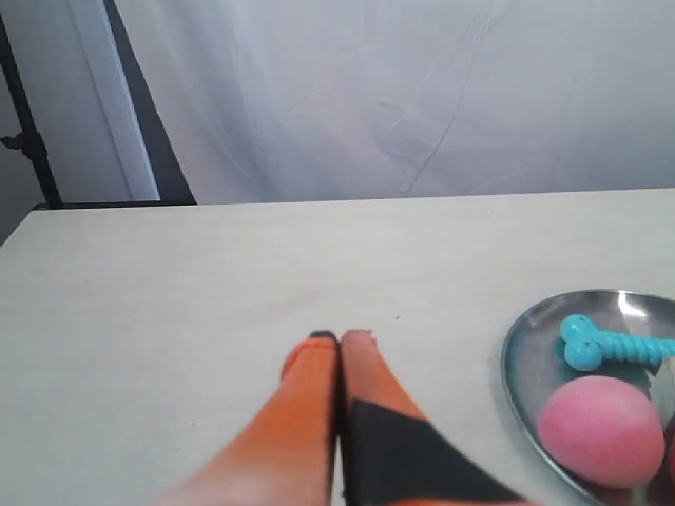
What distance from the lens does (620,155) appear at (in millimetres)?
834

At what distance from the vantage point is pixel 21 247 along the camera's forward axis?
0.679 metres

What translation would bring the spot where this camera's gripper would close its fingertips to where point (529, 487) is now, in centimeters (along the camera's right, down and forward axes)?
(14.6, 16.4, 27.9)

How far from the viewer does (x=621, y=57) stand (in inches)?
29.25

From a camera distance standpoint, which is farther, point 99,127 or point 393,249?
point 99,127

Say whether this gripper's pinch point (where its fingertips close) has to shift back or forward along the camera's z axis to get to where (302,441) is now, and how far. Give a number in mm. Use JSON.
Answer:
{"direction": "back", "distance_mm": 46}

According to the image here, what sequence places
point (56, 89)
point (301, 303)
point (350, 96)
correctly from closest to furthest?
point (301, 303), point (350, 96), point (56, 89)

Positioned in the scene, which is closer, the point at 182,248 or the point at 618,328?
the point at 618,328

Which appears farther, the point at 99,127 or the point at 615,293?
the point at 99,127

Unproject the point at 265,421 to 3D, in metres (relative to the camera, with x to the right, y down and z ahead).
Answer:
(-0.011, 0.029, 0.079)

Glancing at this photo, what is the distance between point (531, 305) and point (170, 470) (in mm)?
387

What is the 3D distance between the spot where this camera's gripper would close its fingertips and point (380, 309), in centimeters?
44.9

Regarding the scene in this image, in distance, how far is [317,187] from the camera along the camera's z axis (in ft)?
2.952

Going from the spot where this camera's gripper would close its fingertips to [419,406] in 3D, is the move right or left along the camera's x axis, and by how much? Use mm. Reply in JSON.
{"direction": "right", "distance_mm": 72}

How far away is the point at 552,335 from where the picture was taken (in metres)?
0.517

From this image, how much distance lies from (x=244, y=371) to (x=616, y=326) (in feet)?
1.219

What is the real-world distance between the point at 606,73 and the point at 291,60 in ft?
1.504

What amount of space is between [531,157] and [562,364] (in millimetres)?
446

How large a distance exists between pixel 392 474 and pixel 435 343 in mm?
473

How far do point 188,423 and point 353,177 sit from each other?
525 mm

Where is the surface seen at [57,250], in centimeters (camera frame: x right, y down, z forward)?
(-35.6, 2.7, 67.0)

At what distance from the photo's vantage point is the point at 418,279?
600 mm

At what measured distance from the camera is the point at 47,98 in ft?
3.314

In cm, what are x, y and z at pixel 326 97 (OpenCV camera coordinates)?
(-1.4, -20.4, 80.3)

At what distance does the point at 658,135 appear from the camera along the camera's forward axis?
80.8 cm

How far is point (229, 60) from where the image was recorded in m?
0.785

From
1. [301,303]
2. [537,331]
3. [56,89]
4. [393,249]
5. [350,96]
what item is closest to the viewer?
[537,331]
